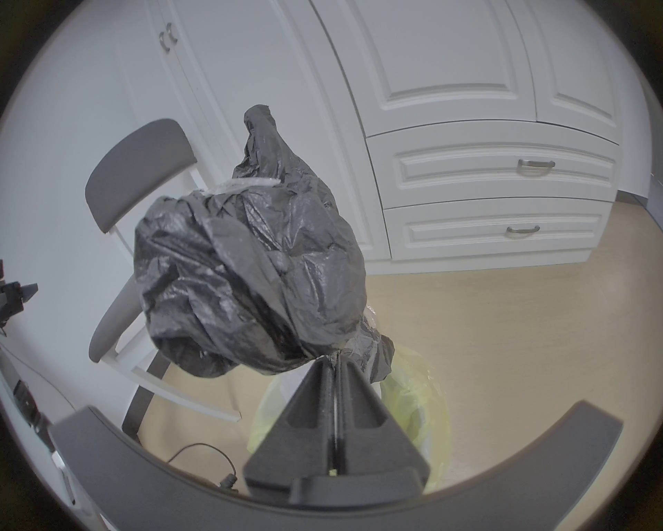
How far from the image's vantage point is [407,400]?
0.17 m

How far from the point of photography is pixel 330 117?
0.33m

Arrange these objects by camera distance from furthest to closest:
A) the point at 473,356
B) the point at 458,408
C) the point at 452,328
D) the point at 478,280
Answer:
1. the point at 478,280
2. the point at 452,328
3. the point at 473,356
4. the point at 458,408

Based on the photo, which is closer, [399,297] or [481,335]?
[481,335]

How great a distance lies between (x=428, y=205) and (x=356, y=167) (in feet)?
0.66

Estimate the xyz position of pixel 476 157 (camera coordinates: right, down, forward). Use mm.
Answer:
(314, -235, 284)

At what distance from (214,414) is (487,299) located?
83.6 centimetres

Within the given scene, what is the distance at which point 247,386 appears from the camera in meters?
0.48

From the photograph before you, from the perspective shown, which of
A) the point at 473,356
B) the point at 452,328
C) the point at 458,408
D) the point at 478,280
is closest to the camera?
the point at 458,408

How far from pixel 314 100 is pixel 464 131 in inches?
12.80

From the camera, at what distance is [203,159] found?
0.47 m

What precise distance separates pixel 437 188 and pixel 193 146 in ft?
2.45

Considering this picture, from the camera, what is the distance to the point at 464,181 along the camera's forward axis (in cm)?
33.1

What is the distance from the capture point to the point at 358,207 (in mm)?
471

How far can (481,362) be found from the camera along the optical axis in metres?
0.32

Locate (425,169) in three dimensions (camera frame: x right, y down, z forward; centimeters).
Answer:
(21.4, -21.7, 34.7)

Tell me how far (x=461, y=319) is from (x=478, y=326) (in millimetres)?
53

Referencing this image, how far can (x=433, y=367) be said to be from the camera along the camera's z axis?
36.3cm

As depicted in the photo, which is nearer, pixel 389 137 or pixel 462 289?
pixel 389 137

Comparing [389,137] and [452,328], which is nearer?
[389,137]

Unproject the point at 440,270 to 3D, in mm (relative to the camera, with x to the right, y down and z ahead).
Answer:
(364, 16, 543)

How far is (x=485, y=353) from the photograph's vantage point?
0.33 m

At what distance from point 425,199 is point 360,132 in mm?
220
